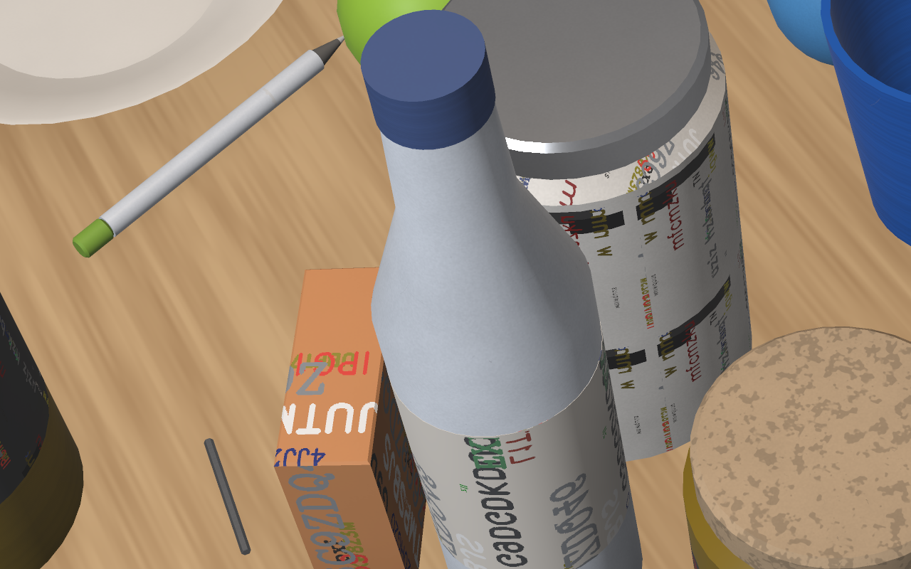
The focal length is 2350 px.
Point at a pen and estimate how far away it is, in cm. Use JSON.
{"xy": [203, 149], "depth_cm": 85.9}
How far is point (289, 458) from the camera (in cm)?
68.1
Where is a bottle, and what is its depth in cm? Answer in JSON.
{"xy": [489, 323], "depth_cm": 60.0}
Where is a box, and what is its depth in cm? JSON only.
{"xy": [346, 434], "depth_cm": 68.3}
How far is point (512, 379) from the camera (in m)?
0.61
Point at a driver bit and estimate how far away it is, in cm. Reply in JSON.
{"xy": [227, 496], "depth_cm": 76.8}
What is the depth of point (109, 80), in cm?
89.0
